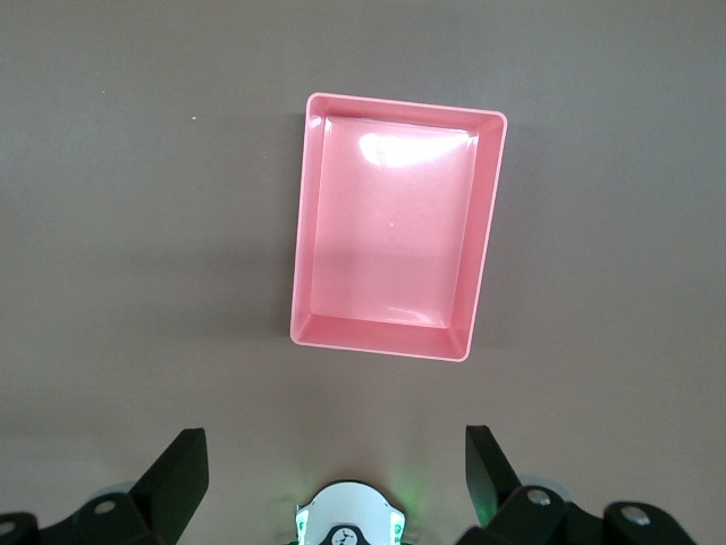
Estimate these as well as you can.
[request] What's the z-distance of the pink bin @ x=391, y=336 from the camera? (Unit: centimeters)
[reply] 63.7 cm
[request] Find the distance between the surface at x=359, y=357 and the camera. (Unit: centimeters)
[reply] 69.6 cm
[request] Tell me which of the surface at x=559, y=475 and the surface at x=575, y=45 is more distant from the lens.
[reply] The surface at x=559, y=475
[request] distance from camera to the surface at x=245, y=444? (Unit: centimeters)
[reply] 73.9 cm
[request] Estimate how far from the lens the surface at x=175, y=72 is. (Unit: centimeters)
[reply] 61.1 cm
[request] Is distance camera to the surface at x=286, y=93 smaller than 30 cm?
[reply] No
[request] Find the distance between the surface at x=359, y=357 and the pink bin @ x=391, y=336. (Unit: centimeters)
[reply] 8.6 cm
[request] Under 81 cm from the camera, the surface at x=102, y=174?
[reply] Yes
